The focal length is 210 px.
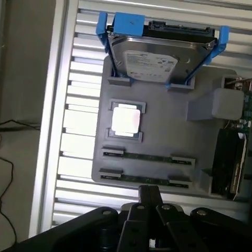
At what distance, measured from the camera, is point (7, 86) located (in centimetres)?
122.8

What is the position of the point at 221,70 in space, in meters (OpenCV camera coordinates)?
(0.157, -0.091, 0.332)

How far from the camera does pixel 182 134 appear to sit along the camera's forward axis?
1.089ft

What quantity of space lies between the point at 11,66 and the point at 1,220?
934mm

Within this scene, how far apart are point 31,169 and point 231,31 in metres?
1.258

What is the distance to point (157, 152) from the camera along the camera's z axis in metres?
0.334

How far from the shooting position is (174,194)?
0.338 meters

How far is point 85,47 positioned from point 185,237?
334mm

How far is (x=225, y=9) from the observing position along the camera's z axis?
1.098 ft

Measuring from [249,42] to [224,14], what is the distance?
6.2 centimetres

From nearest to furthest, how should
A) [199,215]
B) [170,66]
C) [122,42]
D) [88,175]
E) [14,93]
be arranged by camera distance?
[199,215] → [122,42] → [170,66] → [88,175] → [14,93]

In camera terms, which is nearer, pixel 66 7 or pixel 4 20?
pixel 66 7

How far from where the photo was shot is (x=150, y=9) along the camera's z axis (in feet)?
1.124

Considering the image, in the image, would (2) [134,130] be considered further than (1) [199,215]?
Yes

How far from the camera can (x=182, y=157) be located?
0.331 meters

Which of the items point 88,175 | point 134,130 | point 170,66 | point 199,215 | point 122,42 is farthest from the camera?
point 88,175

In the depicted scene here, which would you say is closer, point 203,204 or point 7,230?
point 203,204

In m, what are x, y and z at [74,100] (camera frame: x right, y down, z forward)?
(-0.085, -0.042, 0.348)

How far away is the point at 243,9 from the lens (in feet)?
1.091

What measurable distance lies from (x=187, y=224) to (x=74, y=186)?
0.291 meters

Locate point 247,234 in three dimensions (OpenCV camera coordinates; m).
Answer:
(0.049, 0.044, 0.080)

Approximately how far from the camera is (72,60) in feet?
1.147

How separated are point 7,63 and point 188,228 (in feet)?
4.636
